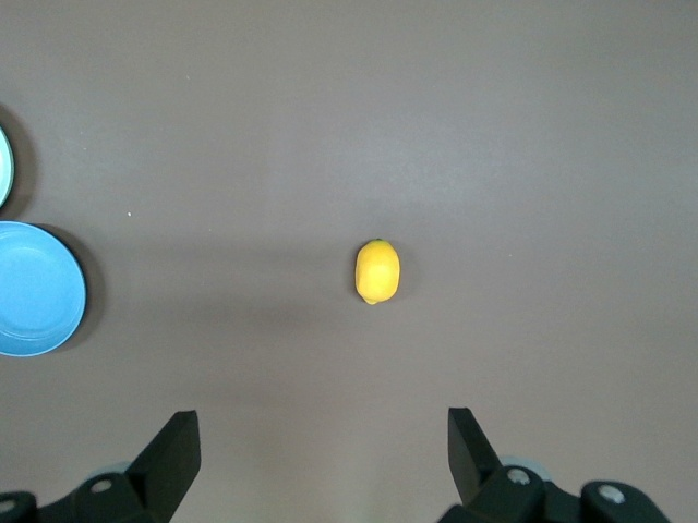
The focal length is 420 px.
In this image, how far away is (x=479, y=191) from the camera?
60.4 centimetres

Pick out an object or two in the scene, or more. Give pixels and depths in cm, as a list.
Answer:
- blue plate (33,289): 61.0 cm

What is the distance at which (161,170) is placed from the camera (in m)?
0.596

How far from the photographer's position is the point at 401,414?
0.655 metres

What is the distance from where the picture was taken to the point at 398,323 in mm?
634

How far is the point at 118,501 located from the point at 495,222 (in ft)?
1.933

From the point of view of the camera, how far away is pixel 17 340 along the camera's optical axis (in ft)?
2.013

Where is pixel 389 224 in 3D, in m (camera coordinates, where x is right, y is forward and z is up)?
(0.055, 0.611, 0.055)

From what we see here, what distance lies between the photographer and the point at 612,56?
577 millimetres

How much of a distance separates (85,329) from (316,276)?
0.359 metres

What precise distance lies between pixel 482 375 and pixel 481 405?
0.050 metres

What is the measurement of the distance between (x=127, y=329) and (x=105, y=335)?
0.035 m

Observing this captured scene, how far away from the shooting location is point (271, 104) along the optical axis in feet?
1.914

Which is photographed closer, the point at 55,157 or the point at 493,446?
the point at 55,157

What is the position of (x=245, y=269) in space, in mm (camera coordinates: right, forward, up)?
(-155, 619, -9)

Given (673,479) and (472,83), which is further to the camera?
(673,479)

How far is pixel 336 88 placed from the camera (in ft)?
1.906

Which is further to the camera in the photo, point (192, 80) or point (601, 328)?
point (601, 328)
